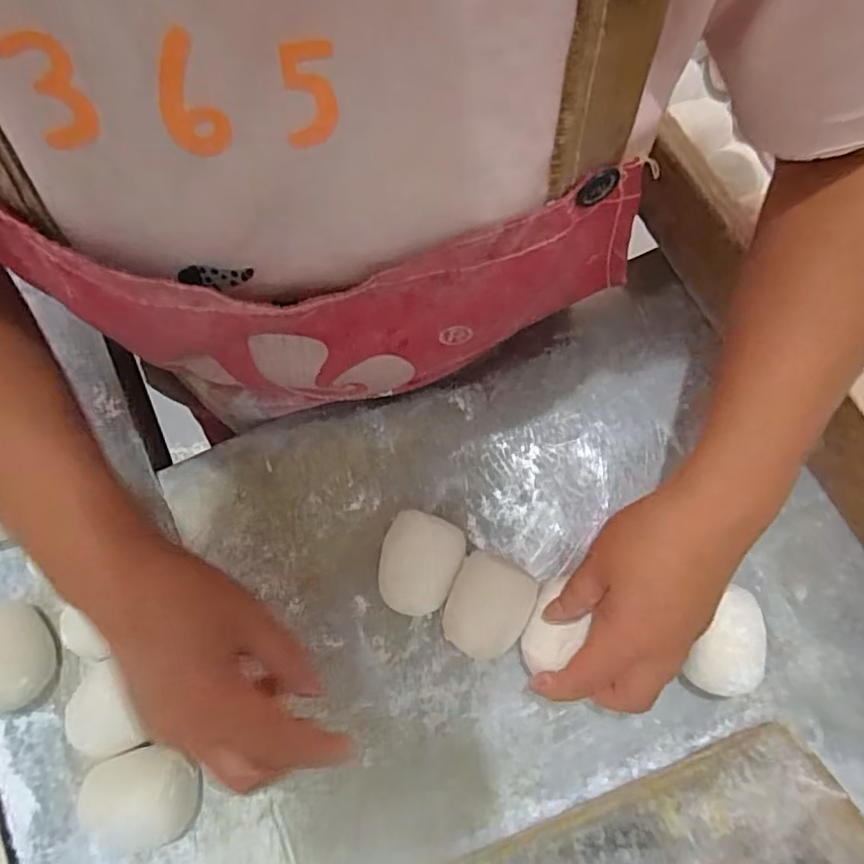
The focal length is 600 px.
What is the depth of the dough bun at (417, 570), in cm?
38.8
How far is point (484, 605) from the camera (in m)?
0.36
